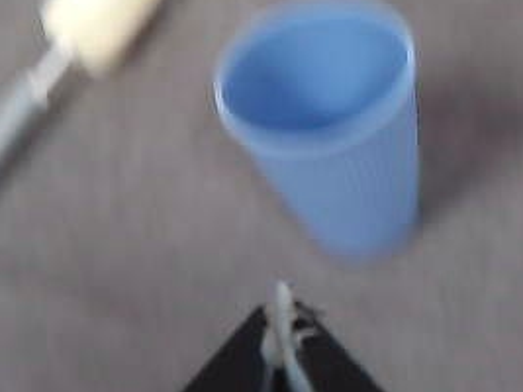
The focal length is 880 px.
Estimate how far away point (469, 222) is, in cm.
41.5
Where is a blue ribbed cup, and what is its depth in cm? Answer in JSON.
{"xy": [316, 81], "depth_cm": 40.1}
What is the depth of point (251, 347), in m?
0.11
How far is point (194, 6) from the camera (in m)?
0.56
